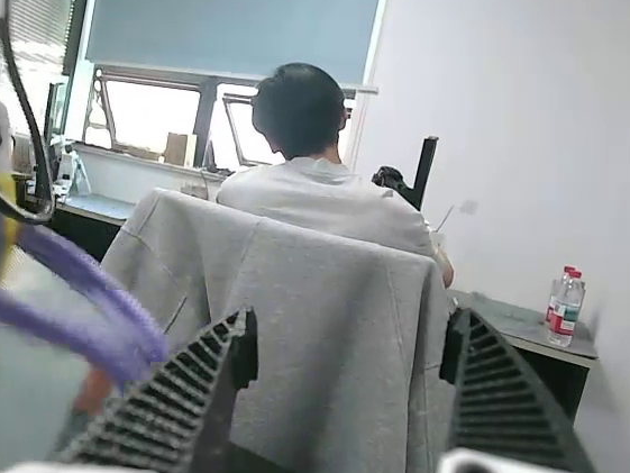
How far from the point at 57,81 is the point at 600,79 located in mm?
2476

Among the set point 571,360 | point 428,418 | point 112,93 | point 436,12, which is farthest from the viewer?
point 112,93

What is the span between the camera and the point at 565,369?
1339 millimetres

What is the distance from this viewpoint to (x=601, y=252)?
158.7cm

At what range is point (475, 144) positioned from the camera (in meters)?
1.81

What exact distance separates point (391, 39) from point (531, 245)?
3.029 feet

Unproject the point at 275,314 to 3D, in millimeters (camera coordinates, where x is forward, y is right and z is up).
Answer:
(639, -50, -98)

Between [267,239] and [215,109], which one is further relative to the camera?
[215,109]

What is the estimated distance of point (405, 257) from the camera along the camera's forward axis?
622 mm

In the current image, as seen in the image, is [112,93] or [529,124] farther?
[112,93]

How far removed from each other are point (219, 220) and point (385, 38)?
1557 millimetres

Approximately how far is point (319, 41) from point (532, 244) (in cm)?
116.7

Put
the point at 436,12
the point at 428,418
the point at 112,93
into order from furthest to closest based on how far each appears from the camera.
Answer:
the point at 112,93, the point at 436,12, the point at 428,418

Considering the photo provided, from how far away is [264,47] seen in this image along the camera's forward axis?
7.299 ft

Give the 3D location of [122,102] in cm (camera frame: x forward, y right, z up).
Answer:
(256.0, -97.8, 68.1)

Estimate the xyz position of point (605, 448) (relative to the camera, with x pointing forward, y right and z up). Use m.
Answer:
(1.347, 0.750, -0.548)

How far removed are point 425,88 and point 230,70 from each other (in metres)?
0.91

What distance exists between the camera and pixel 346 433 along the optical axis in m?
0.64

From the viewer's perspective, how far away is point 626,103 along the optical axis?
1581 millimetres

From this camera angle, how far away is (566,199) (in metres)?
1.66

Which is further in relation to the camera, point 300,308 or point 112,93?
point 112,93

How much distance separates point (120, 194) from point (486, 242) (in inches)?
67.44

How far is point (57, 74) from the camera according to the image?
8.639 feet
